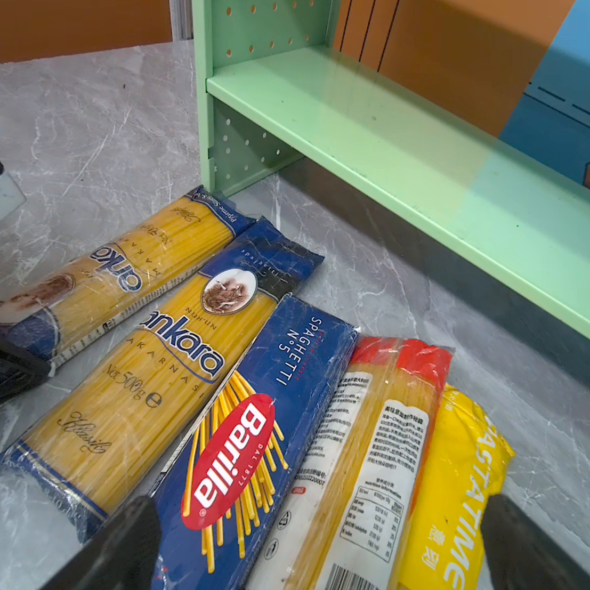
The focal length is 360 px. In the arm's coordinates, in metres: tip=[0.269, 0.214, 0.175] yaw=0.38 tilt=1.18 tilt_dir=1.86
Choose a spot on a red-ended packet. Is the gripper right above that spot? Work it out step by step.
Red-ended packet: at (385, 441)
Spot straight below the gripper: (270, 574)
Error right in the picture ≈ 0.068 m
Error up in the picture ≈ 0.066 m
Picture right, in the arm's axes = (cos(yaw), sin(yaw)) = (cos(0.38), sin(0.38)) = (0.929, 0.371)
Picture up, in the arm's axes = (-sin(yaw), cos(yaw)) = (-0.371, 0.929)
Move = error right * picture right + error up * picture up = 0.068 * (0.929, 0.371) + 0.066 * (-0.371, 0.929) = (0.039, 0.087) m
Target = tip + move = (0.269, 0.214) + (0.039, 0.087) = (0.308, 0.301) m
Length of the move = sqrt(0.039^2 + 0.087^2) = 0.095 m
Lined up (within 0.02 m)? 0.095 >= 0.02, so no
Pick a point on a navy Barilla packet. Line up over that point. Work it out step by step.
Navy Barilla packet: at (259, 420)
Spot straight below the gripper: (270, 574)
Error right in the picture ≈ -0.014 m
Error up in the picture ≈ 0.076 m
Picture right, in the arm's axes = (cos(yaw), sin(yaw)) = (cos(0.38), sin(0.38)) = (0.929, 0.371)
Picture up, in the arm's axes = (-sin(yaw), cos(yaw)) = (-0.371, 0.929)
Move = error right * picture right + error up * picture up = -0.014 * (0.929, 0.371) + 0.076 * (-0.371, 0.929) = (-0.041, 0.065) m
Target = tip + move = (0.269, 0.214) + (-0.041, 0.065) = (0.228, 0.279) m
Length of the move = sqrt((-0.041)^2 + 0.065^2) = 0.077 m
Lined up already (within 0.02 m)? 0.077 >= 0.02, so no
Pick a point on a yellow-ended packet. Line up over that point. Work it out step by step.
Yellow-ended packet: at (464, 469)
Spot straight below the gripper: (270, 574)
Error right in the picture ≈ 0.133 m
Error up in the picture ≈ 0.059 m
Picture right, in the arm's axes = (cos(yaw), sin(yaw)) = (cos(0.38), sin(0.38)) = (0.929, 0.371)
Picture up, in the arm's axes = (-sin(yaw), cos(yaw)) = (-0.371, 0.929)
Move = error right * picture right + error up * picture up = 0.133 * (0.929, 0.371) + 0.059 * (-0.371, 0.929) = (0.102, 0.104) m
Target = tip + move = (0.269, 0.214) + (0.102, 0.104) = (0.371, 0.318) m
Length of the move = sqrt(0.102^2 + 0.104^2) = 0.146 m
Lined up already (within 0.02 m)? 0.146 >= 0.02, so no
